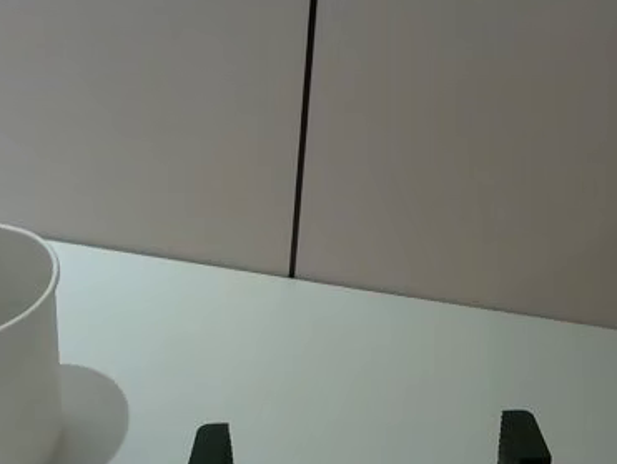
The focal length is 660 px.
Camera distance of the spot at column 541, row 385?
Answer: 41.7 cm
Give the depth of the spot at column 102, row 340 relative to the camera.
Answer: 42.6 cm
The spot at column 459, row 391 — depth?
Answer: 40.9 cm
Where along the depth axis is the spot at column 355, row 54, counting from the camera?
Answer: 38.7 cm
Compute the depth of the spot at column 499, row 180 in camera coordinates.
Answer: 41.5 cm
Measure the spot at column 541, row 385 to the spot at column 24, row 414, straight line.
Answer: 30.4 cm
The spot at column 24, row 414 and the spot at column 128, row 59: which one is nearer to the camera?
Answer: The spot at column 24, row 414
